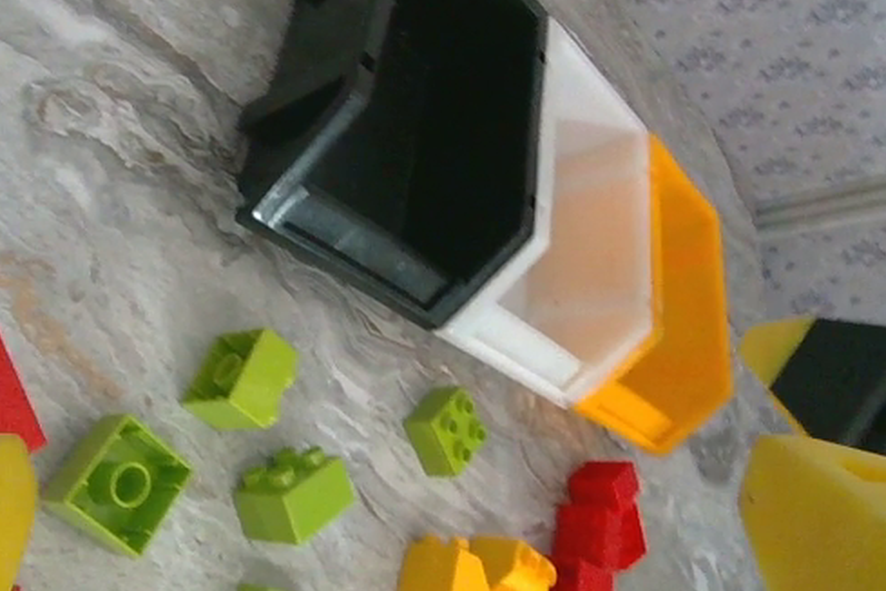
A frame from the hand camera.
Which of the black bin located at <390, 169> and the white plastic bin located at <562, 314> sits nearer to my fingertips?
The black bin.
Which way should the end effector shift to line up with the orange lego located at <443, 588>, left or right?
Right.
fingertips to the orange lego located at <443, 588>, forward component along the gripper's pointing direction only?
14 cm.
